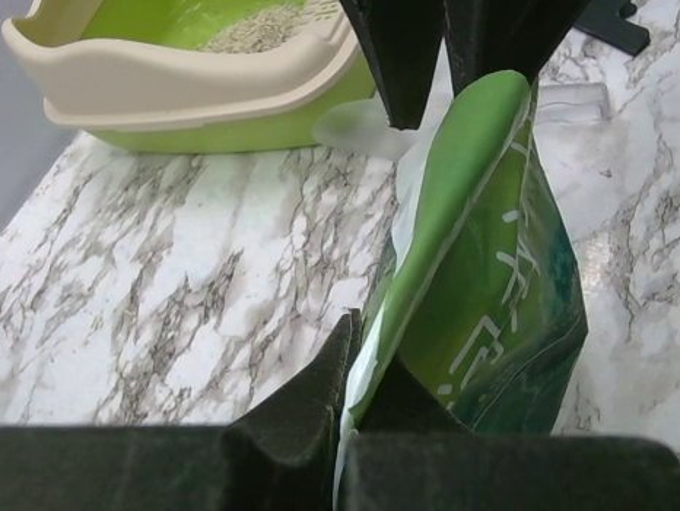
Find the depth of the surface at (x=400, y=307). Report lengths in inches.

3.9

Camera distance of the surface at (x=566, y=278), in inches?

10.1

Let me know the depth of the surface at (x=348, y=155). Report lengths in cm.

51.0

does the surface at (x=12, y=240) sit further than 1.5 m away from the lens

No.

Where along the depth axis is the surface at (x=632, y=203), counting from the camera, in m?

0.378

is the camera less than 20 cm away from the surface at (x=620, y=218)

No.

